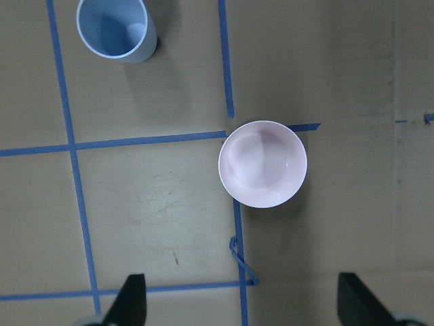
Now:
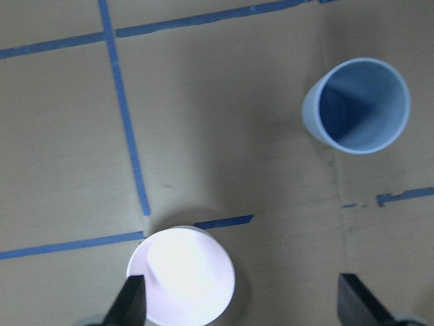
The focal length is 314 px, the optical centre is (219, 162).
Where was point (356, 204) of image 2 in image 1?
[406, 120]
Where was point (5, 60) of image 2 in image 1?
out of view
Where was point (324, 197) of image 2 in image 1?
[378, 112]
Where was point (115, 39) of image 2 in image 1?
out of view
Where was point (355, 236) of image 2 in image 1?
[402, 149]
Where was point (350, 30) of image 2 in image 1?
out of view
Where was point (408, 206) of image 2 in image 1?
out of view
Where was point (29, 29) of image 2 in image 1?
out of view
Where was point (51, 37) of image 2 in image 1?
out of view
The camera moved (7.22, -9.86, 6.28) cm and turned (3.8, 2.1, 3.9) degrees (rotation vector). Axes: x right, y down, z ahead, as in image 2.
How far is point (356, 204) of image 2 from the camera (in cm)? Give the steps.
In image 1: (406, 120)
Lens distortion: small
Without the rotation = (406, 120) rotated by (-3.8, -2.1, -3.9) degrees = (387, 130)
Disparity in y = 130 - 204 = -74 px
Pixels from centre = 130 - 162 = -32 px
Depth = (focal length * move down - pixels from centre * move ahead) / disparity = (314 * (-9.86) - (-32) * 6.28) / (-74) = (-3096.04 - (-200.96)) / (-74) = -2895.08 / (-74) = 39.1 cm
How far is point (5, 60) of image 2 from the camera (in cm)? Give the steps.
In image 1: out of view, so can't triangulate
Depth by eye ~ 37.1 cm
